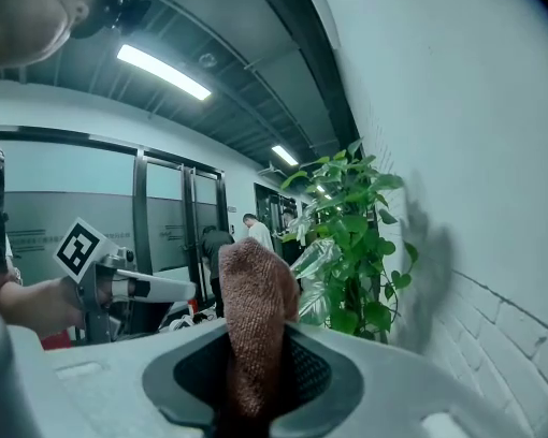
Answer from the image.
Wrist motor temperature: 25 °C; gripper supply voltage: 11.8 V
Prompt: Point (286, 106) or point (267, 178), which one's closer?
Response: point (286, 106)

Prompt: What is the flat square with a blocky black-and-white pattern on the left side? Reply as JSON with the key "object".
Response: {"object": "fiducial marker"}

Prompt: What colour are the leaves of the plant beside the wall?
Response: The leaves are green.

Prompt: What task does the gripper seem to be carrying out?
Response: The gripper seems to be holding up a brown cloth, perhaps to move it somewhere.

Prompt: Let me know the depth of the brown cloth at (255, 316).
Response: 0.08 m

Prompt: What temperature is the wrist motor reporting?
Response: The wrist motor is reporting 25 °C.

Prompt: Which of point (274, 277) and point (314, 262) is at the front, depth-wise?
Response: point (274, 277)

